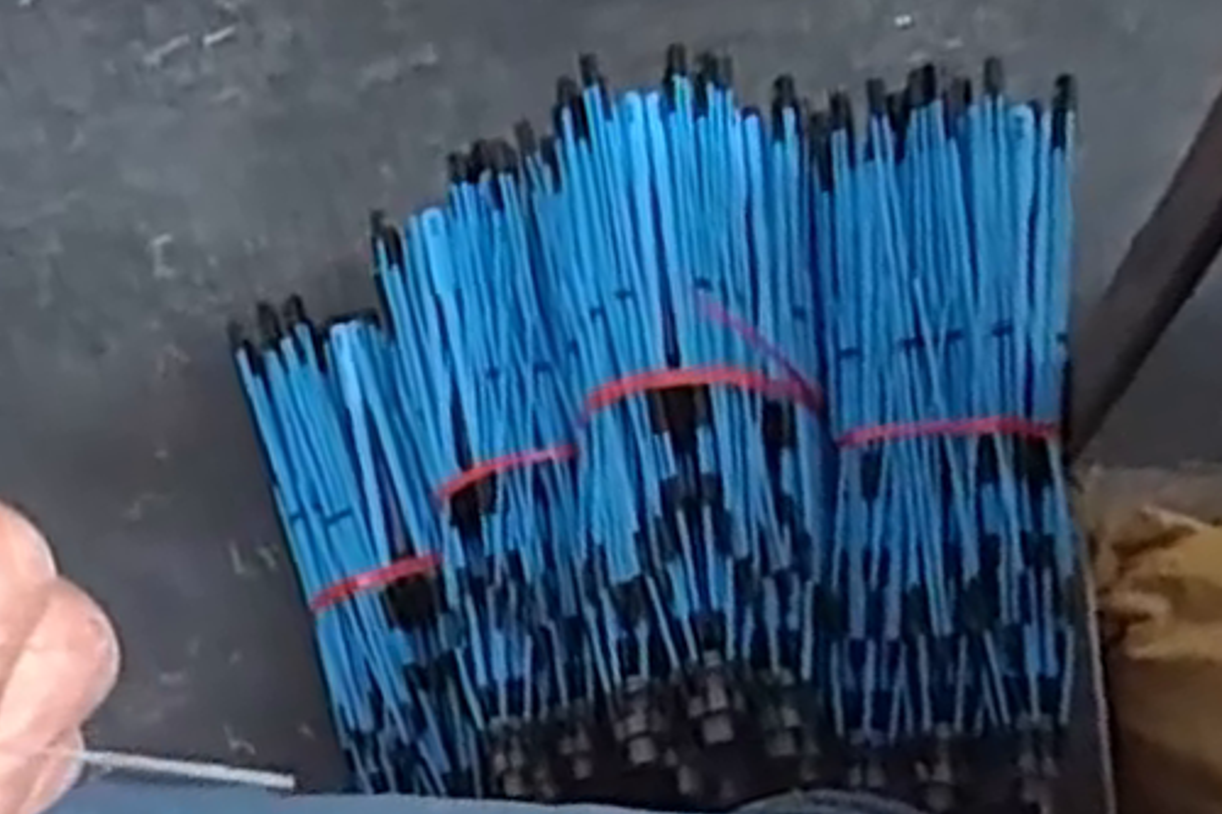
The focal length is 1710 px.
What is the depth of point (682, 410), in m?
0.753
